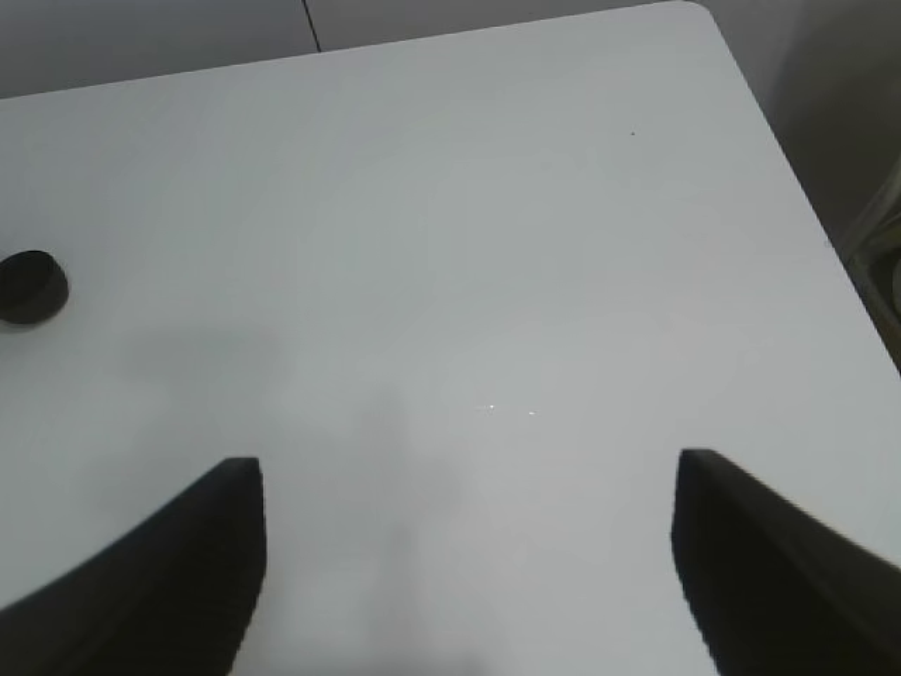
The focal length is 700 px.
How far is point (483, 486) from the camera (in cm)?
36.3
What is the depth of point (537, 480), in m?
0.363
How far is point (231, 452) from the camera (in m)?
0.384
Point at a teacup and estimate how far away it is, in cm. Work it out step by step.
Position in the image: (27, 286)
Opposite edges: (34, 251), (34, 326)
Span in the image = 326 − 251 = 75 px
Real span ≈ 5.0 cm
Depth = focal length × real span ÷ span in the image = 700 × 5.0 ÷ 75 = 46.7 cm
